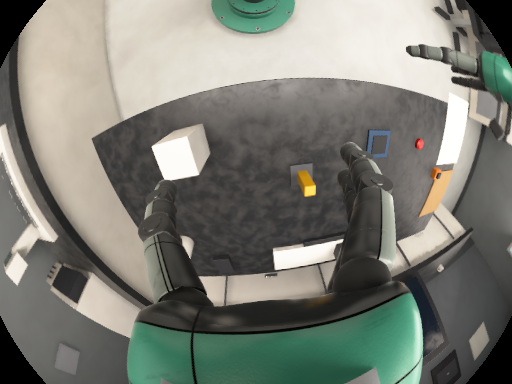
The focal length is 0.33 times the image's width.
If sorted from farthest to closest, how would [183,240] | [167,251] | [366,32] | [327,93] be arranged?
1. [366,32]
2. [183,240]
3. [327,93]
4. [167,251]

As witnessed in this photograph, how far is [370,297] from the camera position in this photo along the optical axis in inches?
1.06

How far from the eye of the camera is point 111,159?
44.7 centimetres

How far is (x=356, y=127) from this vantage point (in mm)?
428

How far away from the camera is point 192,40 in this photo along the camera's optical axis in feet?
2.514

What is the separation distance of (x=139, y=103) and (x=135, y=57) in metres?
0.383

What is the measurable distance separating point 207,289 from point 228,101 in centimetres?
139.5

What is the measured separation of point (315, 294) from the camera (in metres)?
1.089

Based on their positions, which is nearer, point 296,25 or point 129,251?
point 296,25

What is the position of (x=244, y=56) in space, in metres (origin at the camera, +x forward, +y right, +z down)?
(0.868, -0.075, -0.879)

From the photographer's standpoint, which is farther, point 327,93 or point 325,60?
point 325,60

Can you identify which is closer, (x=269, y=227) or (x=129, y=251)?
(x=269, y=227)

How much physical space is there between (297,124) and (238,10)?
0.923 meters

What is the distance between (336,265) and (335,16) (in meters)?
1.495

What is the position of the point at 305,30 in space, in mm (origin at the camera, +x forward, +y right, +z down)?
(749, 331, -1080)

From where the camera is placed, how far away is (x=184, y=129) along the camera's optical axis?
39.6cm

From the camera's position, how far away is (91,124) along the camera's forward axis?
2.300 feet

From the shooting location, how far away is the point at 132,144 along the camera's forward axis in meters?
0.429

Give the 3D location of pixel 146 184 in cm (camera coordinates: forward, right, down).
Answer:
(51.3, -38.1, -2.6)

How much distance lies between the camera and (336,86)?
364mm

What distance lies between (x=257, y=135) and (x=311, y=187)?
0.198 m

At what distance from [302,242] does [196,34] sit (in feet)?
4.578

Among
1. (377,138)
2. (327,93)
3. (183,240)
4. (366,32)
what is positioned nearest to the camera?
(327,93)
